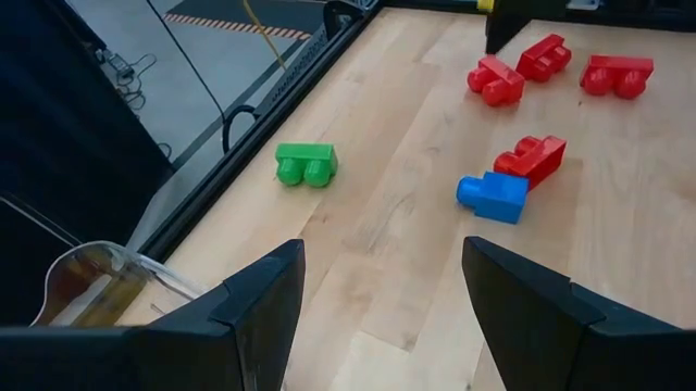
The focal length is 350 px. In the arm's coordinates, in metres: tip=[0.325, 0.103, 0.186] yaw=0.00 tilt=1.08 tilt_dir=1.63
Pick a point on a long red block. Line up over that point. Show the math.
Long red block: pixel (535, 159)
Where the gripper would land: below the picture
Error right in the picture: about 0.149 m
Error up in the picture: about 0.190 m
Picture right, in the arm's axes = (cos(yaw), sin(yaw)) = (cos(0.00), sin(0.00)) = (1.000, 0.000)
Picture up, in the arm's axes = (-sin(yaw), cos(yaw)) = (0.000, 1.000)
Move = error right * picture right + error up * picture up = 0.149 * (1.000, 0.000) + 0.190 * (0.000, 1.000) = (0.149, 0.190) m
Target = tip + move = (0.325, 0.103) + (0.149, 0.190) = (0.474, 0.293) m
Length of the move = sqrt(0.149^2 + 0.190^2) = 0.241 m
Lined up before moving (within 0.02 m)? 0.241 >= 0.02, so no
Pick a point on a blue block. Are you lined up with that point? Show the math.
Blue block: pixel (494, 194)
Where the gripper would land: below the picture
Error right in the picture: about 0.101 m
Error up in the picture: about 0.153 m
Picture right, in the arm's axes = (cos(yaw), sin(yaw)) = (cos(0.00), sin(0.00)) = (1.000, 0.000)
Picture up, in the arm's axes = (-sin(yaw), cos(yaw)) = (0.000, 1.000)
Move = error right * picture right + error up * picture up = 0.101 * (1.000, 0.000) + 0.153 * (0.000, 1.000) = (0.101, 0.153) m
Target = tip + move = (0.325, 0.103) + (0.101, 0.153) = (0.426, 0.256) m
Length of the move = sqrt(0.101^2 + 0.153^2) = 0.183 m
Lined up (within 0.02 m)? 0.183 >= 0.02, so no
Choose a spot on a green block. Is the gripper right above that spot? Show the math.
Green block: pixel (308, 162)
Where the gripper would land: below the picture
Error right in the picture: about -0.075 m
Error up in the picture: about 0.224 m
Picture right, in the arm's axes = (cos(yaw), sin(yaw)) = (cos(0.00), sin(0.00)) = (1.000, 0.000)
Picture up, in the arm's axes = (-sin(yaw), cos(yaw)) = (0.000, 1.000)
Move = error right * picture right + error up * picture up = -0.075 * (1.000, 0.000) + 0.224 * (0.000, 1.000) = (-0.075, 0.224) m
Target = tip + move = (0.325, 0.103) + (-0.075, 0.224) = (0.250, 0.327) m
Length of the move = sqrt((-0.075)^2 + 0.224^2) = 0.236 m
Lined up (within 0.02 m)? 0.236 >= 0.02, so no
